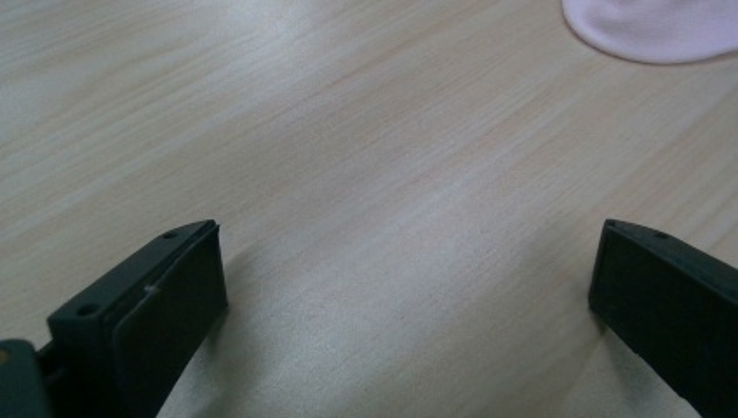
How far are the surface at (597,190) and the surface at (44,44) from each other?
20.5 cm

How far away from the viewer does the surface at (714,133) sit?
12.5 cm

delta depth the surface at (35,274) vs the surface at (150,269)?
4.1 cm

